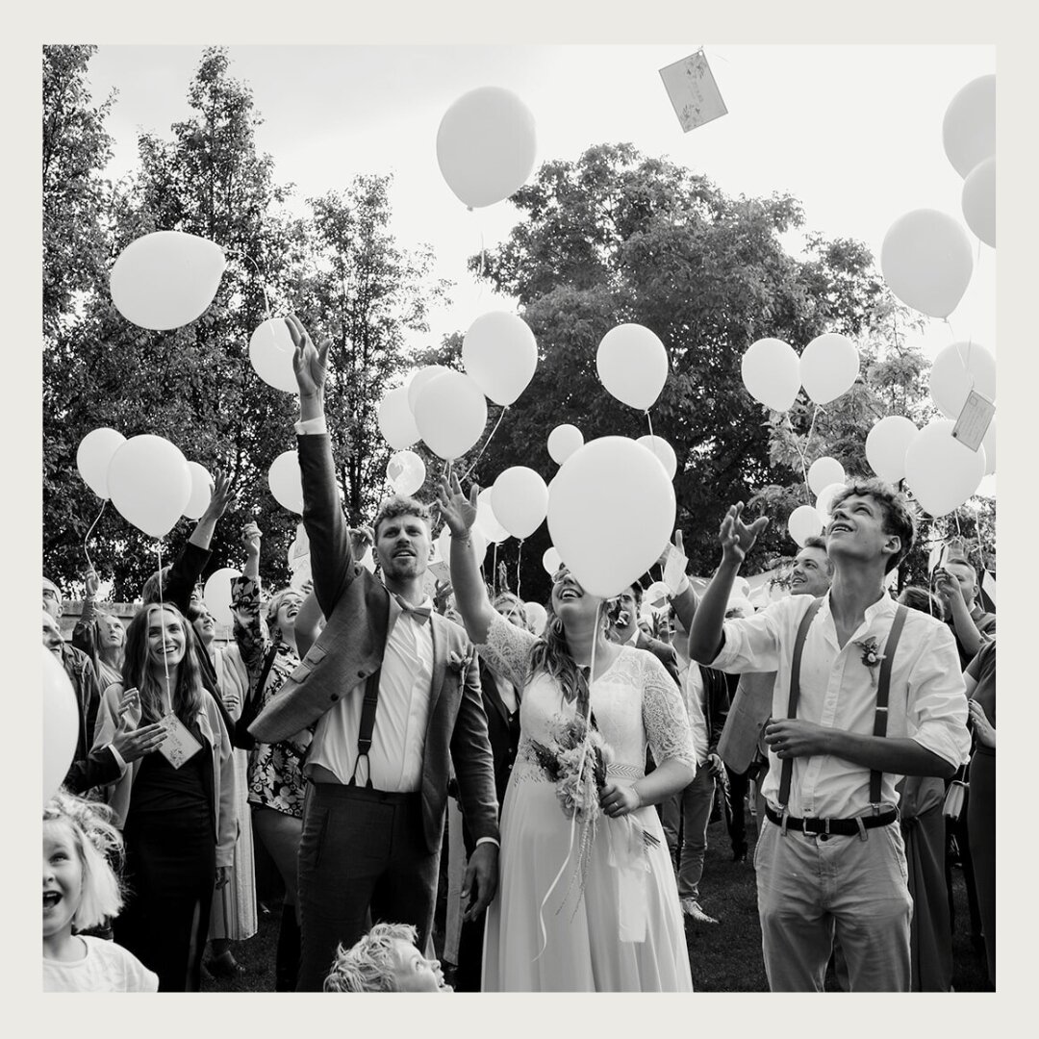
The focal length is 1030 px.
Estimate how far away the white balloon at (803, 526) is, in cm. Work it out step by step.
Opposite edges: (788, 534), (819, 515)
Physical size ≈ 28.5 cm
Size in pixels = √((819 − 788)² + (534 − 515)²) = 36 px
Distance from the camera = focal length × physical size ÷ size in pixels = 1030 × 28.5 ÷ 36 = 815.4 cm
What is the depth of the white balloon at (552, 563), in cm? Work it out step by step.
Opposite edges: (552, 546), (552, 577)
Physical size ≈ 32.9 cm
Size in pixels = 577 − 546 = 31 px
Distance from the camera = focal length × physical size ÷ size in pixels = 1030 × 32.9 ÷ 31 = 1093.1 cm
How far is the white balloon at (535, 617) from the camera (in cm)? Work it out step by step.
Opposite edges: (533, 602), (537, 636)
Physical size ≈ 22.3 cm
Size in pixels = √((537 − 533)² + (636 − 602)²) = 34 px
Distance from the camera = focal length × physical size ÷ size in pixels = 1030 × 22.3 ÷ 34 = 675.6 cm
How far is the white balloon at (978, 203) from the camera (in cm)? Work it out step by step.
Opposite edges: (991, 157), (991, 248)
Physical size ≈ 31.4 cm
Size in pixels = 248 − 157 = 91 px
Distance from the camera = focal length × physical size ÷ size in pixels = 1030 × 31.4 ÷ 91 = 355.4 cm
